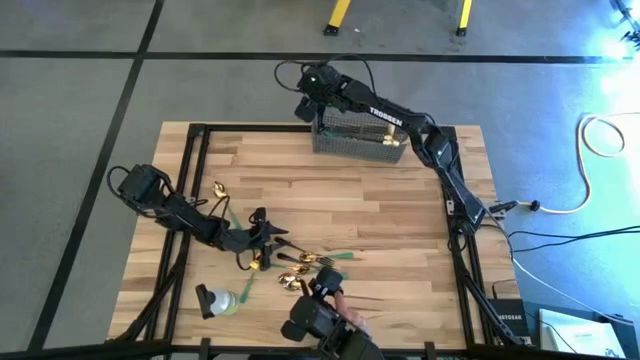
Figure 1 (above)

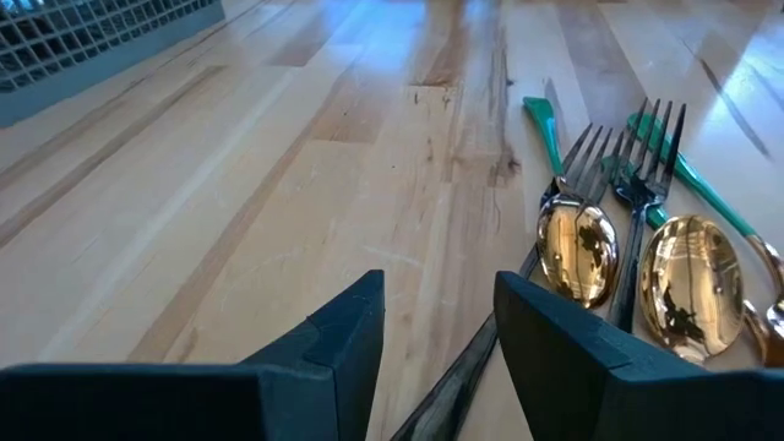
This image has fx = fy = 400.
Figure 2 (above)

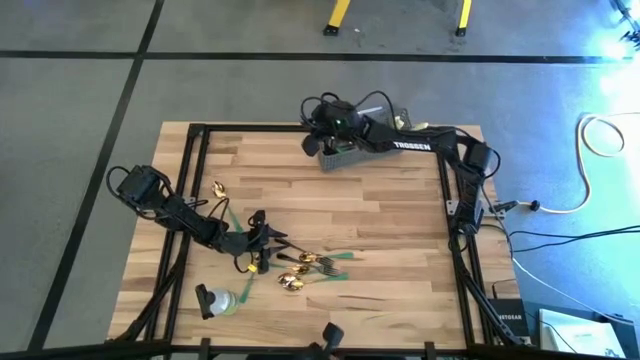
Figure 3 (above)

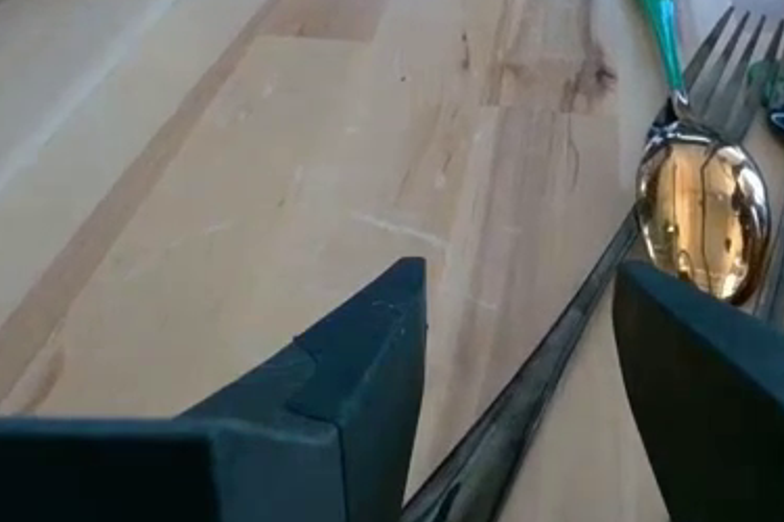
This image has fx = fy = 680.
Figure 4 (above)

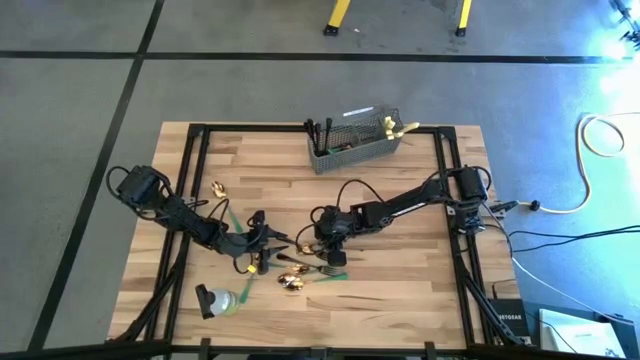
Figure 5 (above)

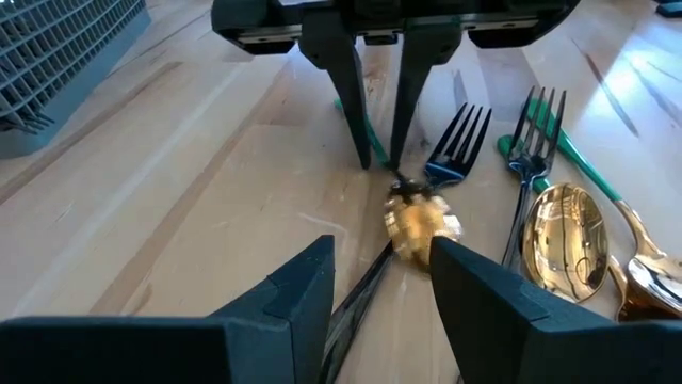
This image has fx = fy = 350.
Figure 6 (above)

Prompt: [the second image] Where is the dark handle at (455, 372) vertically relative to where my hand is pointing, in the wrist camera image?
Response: down by 4.1 centimetres

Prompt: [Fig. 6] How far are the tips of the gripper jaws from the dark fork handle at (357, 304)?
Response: approx. 4.7 centimetres

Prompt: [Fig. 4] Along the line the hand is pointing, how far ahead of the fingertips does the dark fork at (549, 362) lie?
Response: approx. 3.1 centimetres

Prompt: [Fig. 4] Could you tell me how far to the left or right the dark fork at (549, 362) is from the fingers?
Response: right by 1.3 centimetres

